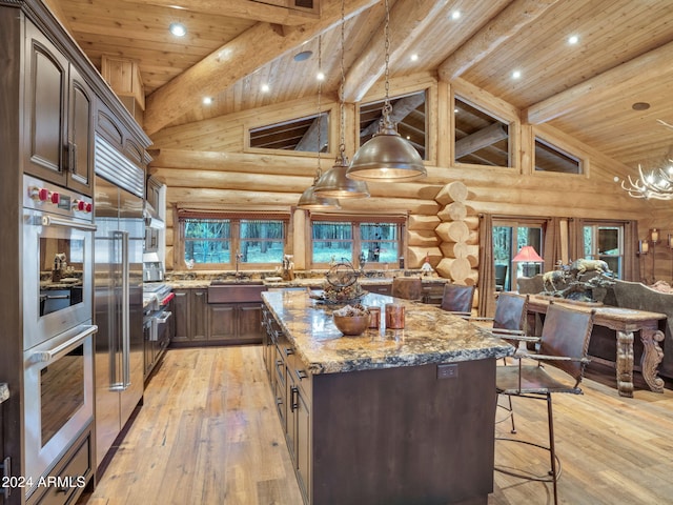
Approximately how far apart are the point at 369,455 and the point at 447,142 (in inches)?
258

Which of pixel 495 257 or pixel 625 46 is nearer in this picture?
pixel 625 46

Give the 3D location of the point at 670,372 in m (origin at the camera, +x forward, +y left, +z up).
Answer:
(3.58, -3.13, -1.13)

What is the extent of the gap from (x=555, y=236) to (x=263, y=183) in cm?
591

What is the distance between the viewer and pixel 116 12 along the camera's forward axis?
3428 mm

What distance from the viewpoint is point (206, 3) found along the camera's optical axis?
322 cm

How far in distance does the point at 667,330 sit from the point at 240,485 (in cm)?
395

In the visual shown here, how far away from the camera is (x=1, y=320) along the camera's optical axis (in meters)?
1.42

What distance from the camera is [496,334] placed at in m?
2.73

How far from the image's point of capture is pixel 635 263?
8367mm

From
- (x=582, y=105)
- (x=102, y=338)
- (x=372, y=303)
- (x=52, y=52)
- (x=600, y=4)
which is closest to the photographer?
(x=52, y=52)

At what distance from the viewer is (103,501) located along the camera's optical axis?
82.5 inches

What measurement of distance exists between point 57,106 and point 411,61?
597 cm

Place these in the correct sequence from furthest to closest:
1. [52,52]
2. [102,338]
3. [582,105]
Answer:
[582,105]
[102,338]
[52,52]

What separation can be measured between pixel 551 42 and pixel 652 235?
16.6 ft

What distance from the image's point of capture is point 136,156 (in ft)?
10.3

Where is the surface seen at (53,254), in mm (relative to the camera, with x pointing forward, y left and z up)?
(1662, 1236, -7)

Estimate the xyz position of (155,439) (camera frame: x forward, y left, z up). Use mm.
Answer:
(2773, 1320, -1358)

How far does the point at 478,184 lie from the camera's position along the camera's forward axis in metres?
7.33

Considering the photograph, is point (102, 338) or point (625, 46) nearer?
point (102, 338)

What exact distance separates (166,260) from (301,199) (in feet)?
9.36

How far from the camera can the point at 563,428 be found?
2.90m

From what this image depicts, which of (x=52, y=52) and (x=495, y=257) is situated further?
(x=495, y=257)
